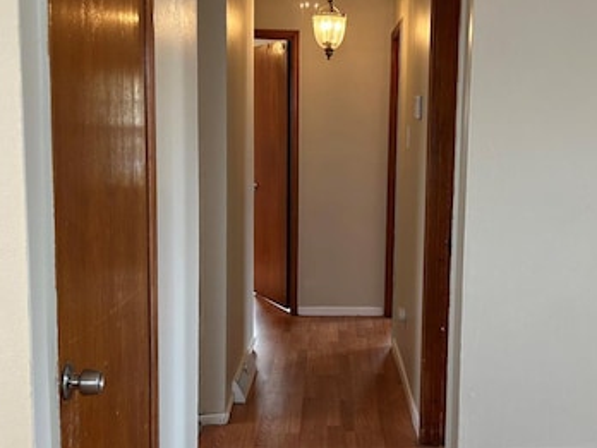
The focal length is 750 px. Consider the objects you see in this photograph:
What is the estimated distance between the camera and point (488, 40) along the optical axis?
7.04 ft

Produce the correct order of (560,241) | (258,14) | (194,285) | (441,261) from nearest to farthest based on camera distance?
(560,241)
(194,285)
(441,261)
(258,14)

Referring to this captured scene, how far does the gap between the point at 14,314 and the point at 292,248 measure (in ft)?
14.3

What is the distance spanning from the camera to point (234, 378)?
375 centimetres

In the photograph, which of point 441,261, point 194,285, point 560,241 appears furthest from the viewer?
point 441,261

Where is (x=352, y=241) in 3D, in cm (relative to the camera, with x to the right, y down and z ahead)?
(40, 13, 550)

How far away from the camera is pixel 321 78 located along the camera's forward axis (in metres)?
5.36

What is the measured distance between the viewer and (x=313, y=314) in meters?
5.57

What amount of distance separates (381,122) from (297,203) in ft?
2.77

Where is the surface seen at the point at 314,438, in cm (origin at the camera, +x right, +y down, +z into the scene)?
(8, 95, 333)

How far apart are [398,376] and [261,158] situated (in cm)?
221

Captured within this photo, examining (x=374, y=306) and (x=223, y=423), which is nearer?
(x=223, y=423)

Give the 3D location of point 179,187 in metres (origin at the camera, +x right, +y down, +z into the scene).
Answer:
(-0.35, -0.11, 2.31)

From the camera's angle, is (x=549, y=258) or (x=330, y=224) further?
(x=330, y=224)

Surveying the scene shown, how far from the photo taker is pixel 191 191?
252cm

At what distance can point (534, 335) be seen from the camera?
7.35 ft

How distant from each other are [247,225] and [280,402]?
996mm

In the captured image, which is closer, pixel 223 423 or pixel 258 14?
pixel 223 423

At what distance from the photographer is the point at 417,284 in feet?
11.3

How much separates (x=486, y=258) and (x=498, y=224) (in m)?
0.11

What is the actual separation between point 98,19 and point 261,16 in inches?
153

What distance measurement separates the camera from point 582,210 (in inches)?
85.9

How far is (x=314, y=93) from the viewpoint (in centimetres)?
538
